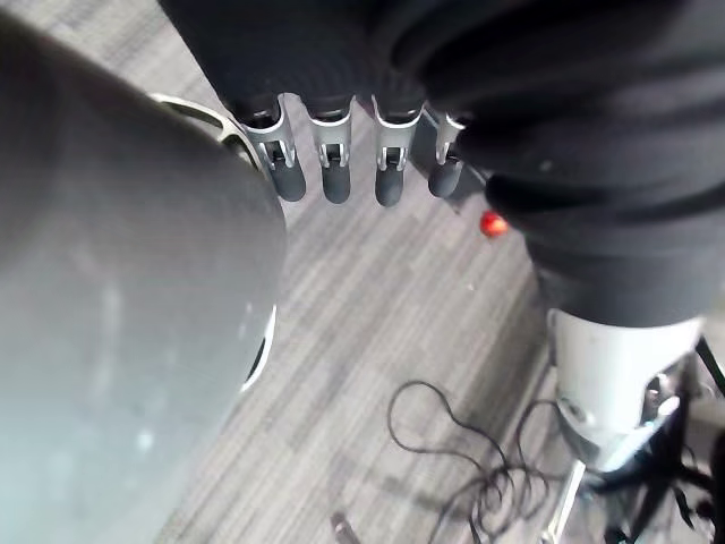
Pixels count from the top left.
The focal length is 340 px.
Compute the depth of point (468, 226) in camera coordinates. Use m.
Its depth is about 0.780 meters.
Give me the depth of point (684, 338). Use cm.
Looks like 7.5 centimeters.
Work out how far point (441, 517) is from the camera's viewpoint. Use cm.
78.6 centimeters, roughly.
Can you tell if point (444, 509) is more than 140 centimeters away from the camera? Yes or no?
no
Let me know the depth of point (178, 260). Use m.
Somewhere near 0.074 meters.
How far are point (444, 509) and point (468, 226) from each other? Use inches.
They're about 25.6 inches apart.
